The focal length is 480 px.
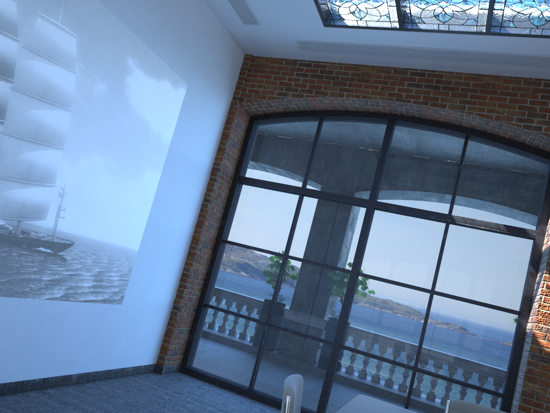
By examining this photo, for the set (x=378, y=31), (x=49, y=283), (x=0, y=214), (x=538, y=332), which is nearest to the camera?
(x=0, y=214)

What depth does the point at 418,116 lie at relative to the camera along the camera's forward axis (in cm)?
546

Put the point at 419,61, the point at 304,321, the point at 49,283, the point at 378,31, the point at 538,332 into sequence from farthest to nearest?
the point at 304,321, the point at 419,61, the point at 378,31, the point at 538,332, the point at 49,283

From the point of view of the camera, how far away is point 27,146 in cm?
339

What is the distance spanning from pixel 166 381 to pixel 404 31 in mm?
4399

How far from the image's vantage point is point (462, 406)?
3.18 metres

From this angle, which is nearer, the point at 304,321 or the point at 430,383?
the point at 430,383

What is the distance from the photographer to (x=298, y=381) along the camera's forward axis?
244 centimetres

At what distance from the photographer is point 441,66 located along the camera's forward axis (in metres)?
5.04

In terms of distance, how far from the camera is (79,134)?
12.5 ft

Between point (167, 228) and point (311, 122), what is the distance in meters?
2.27

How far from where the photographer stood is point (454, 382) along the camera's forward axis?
4.86 m

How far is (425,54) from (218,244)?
3210mm

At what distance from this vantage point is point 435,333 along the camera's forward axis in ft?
16.6

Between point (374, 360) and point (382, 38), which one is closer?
point (382, 38)

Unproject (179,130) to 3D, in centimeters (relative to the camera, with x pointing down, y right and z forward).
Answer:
(-100, -101, 503)

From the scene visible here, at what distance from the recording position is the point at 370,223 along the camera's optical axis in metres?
5.51

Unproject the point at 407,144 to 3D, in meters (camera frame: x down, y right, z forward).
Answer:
(-0.95, 1.54, 5.55)

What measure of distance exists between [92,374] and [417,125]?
14.3 ft

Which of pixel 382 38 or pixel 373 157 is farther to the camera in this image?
pixel 373 157

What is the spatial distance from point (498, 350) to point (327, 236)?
2.16 m

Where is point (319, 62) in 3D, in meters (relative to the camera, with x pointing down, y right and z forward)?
(-1.92, 0.53, 5.63)

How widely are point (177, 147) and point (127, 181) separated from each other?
821mm
